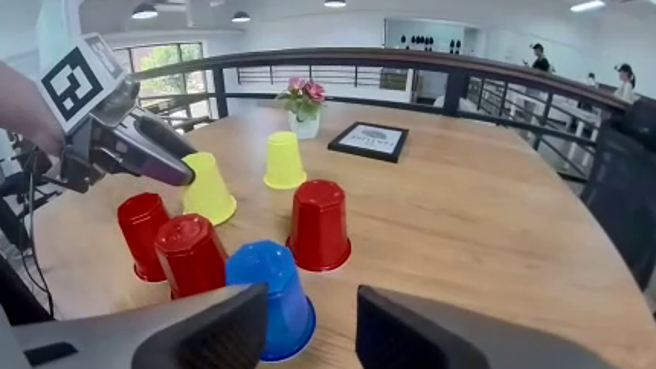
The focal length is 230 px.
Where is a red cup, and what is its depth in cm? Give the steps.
Position in the image: (319, 244)
Endpoints: (319, 180), (319, 270)
Size in the image = 270 - 180 = 90 px
True size ≈ 9.4 cm
Depth = focal length * true size / size in the image = 230 * 9.4 / 90 = 24.0 cm
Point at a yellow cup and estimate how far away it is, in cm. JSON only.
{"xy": [208, 198], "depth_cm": 26.7}
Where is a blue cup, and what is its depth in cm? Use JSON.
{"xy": [296, 328], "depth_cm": 15.4}
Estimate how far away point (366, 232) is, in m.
0.280
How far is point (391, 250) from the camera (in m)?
0.252
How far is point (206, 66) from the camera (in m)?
1.266
